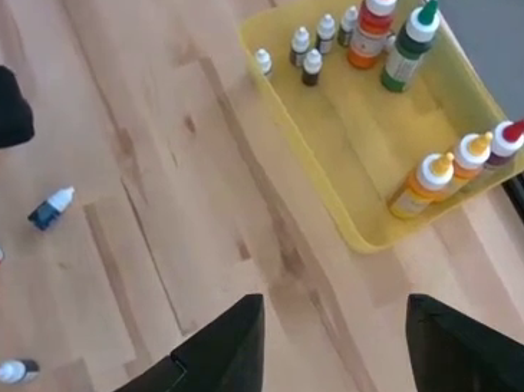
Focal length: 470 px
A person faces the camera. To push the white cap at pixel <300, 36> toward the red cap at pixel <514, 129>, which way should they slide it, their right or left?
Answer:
left
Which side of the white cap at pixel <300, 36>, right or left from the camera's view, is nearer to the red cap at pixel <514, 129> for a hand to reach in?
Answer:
right
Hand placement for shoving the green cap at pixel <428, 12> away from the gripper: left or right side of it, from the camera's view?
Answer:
left
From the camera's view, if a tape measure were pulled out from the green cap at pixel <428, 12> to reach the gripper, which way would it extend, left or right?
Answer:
left
